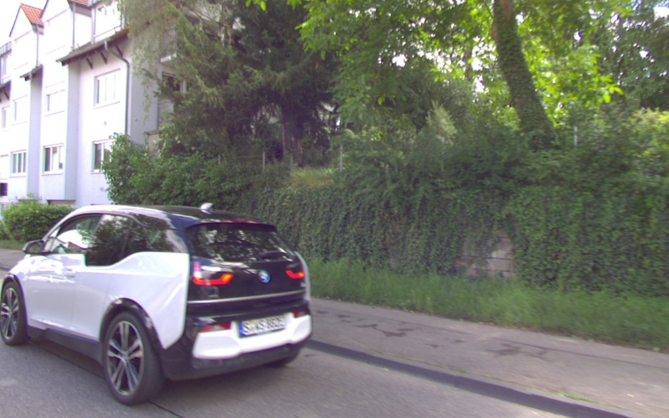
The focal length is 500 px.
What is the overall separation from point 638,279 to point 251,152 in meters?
9.93

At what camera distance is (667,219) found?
7324 mm

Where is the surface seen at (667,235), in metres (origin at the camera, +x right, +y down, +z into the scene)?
(4.76, 0.36, 7.35)

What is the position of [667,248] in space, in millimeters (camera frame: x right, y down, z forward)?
(4759, 546, 7362)

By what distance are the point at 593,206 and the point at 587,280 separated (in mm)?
1109

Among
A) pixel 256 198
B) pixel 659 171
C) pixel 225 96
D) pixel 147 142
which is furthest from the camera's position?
pixel 147 142

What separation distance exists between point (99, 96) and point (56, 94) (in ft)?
11.9

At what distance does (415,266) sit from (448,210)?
123 centimetres

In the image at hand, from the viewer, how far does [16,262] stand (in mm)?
12669

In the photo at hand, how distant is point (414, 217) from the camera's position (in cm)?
987

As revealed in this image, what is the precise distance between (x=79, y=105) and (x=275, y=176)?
532 inches

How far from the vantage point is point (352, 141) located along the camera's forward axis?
1112 centimetres

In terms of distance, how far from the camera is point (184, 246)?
11.2m

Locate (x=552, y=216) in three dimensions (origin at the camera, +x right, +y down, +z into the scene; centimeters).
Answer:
(354, 11, 831)

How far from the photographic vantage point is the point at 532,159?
8723 millimetres

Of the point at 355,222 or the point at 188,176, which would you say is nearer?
the point at 355,222

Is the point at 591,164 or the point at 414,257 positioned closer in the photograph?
the point at 591,164

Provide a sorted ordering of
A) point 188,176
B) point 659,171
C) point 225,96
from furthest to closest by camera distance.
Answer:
point 188,176 → point 225,96 → point 659,171

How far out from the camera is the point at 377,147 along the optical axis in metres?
9.17

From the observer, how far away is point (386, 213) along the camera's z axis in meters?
10.2

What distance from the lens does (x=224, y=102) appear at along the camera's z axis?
1127cm

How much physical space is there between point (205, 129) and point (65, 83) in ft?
45.4
